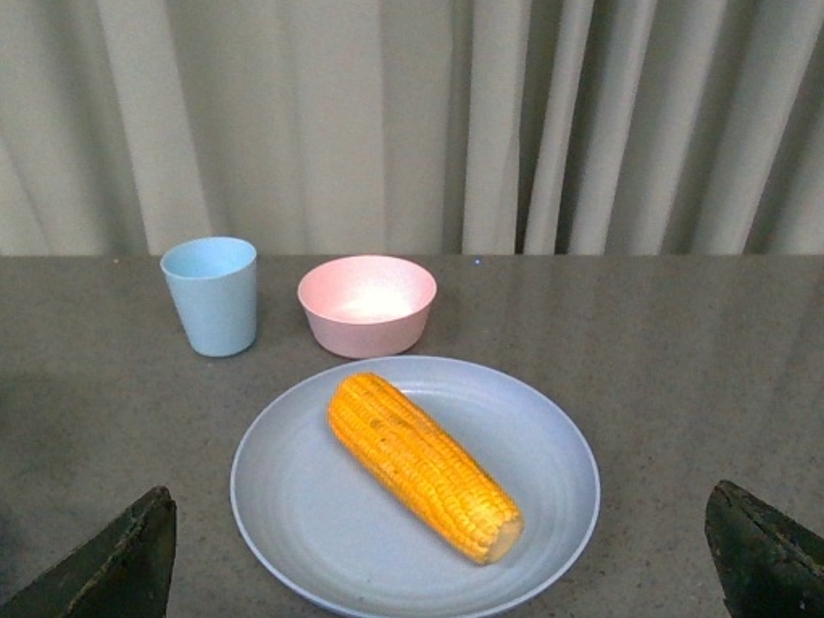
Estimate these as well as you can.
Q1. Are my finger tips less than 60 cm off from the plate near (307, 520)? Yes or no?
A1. yes

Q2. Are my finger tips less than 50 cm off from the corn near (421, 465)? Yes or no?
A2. yes

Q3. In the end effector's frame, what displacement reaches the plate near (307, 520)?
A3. left: 5.6 cm; down: 21.0 cm; forward: 21.1 cm

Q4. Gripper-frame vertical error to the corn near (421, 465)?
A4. down: 16.8 cm

